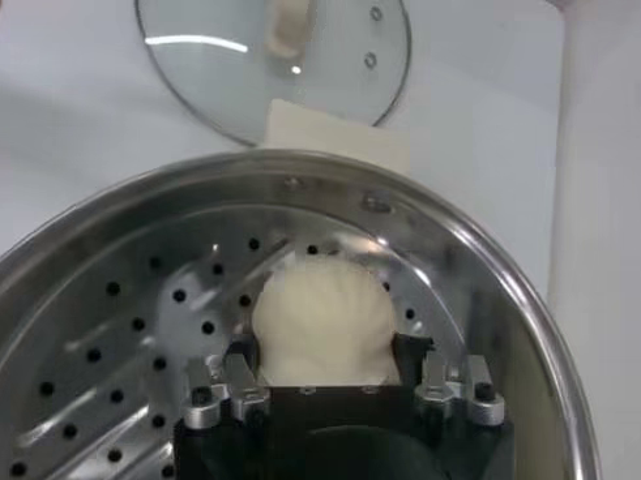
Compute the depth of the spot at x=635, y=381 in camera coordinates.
406 millimeters
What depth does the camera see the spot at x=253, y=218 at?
254 millimeters
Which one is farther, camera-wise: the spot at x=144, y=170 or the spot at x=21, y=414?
the spot at x=144, y=170
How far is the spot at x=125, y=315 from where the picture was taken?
228 millimeters
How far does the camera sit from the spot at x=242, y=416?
147 millimeters
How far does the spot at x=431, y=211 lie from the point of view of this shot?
211 millimeters
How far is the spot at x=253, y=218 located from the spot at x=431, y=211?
103 millimeters
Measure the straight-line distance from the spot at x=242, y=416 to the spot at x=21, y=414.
128 millimeters
